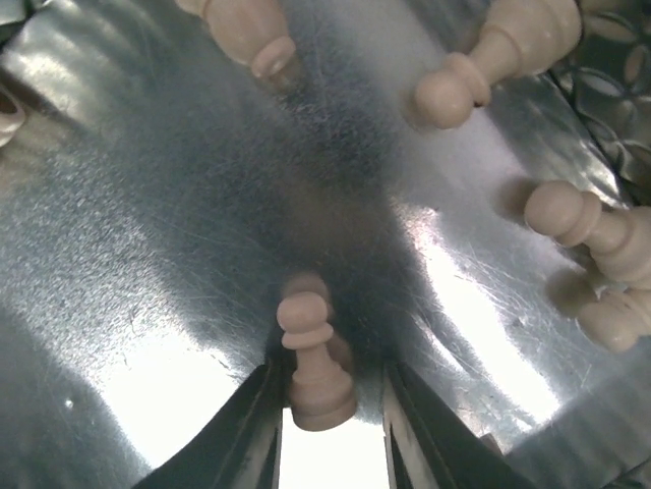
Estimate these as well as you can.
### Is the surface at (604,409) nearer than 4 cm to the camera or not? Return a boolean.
False

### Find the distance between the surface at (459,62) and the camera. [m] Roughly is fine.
Maybe 0.07 m.

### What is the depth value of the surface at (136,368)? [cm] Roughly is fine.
Estimated at 10 cm.

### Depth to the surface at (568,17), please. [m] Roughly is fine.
It's 0.06 m away.

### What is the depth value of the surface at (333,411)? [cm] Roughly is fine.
Somewhere near 9 cm.

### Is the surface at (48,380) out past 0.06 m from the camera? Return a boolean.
True

